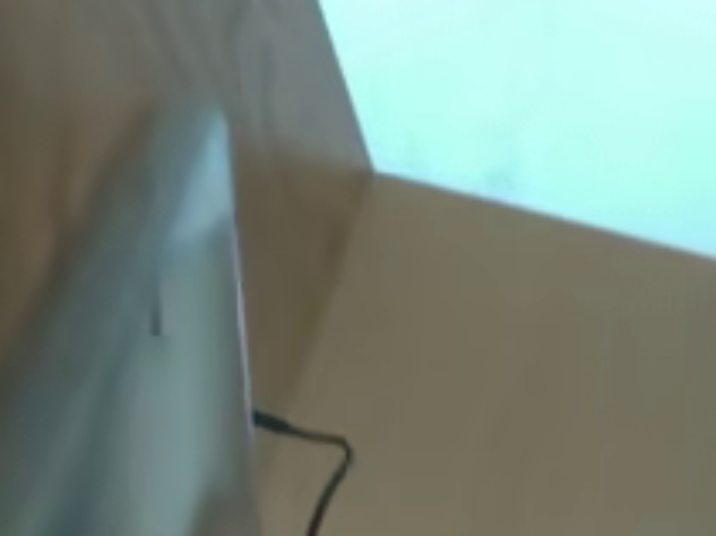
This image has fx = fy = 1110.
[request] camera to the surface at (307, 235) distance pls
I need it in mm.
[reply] 927 millimeters from the camera.
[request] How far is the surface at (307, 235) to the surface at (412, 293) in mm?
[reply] I'd say 160 millimeters.
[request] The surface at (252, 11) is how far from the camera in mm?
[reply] It's 661 millimeters away.
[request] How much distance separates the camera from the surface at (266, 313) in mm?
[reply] That's 882 millimeters.
